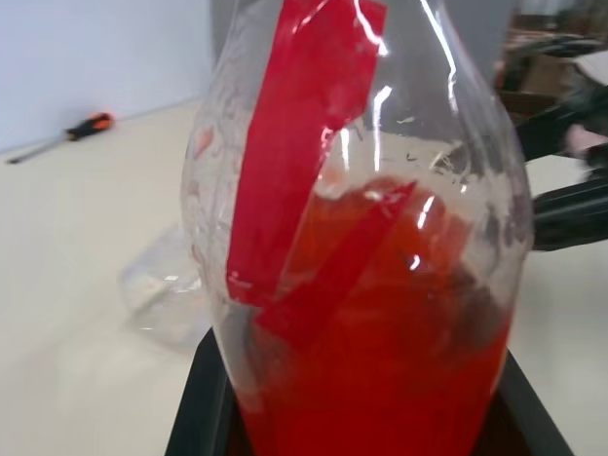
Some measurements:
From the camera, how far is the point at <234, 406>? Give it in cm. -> 6.0cm
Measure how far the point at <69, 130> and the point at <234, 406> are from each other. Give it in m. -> 0.641m
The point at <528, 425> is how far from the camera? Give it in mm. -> 61mm
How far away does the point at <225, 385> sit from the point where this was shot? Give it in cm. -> 6.0cm
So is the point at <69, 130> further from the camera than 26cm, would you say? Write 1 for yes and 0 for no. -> 1
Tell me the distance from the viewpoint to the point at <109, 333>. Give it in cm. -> 24.8cm
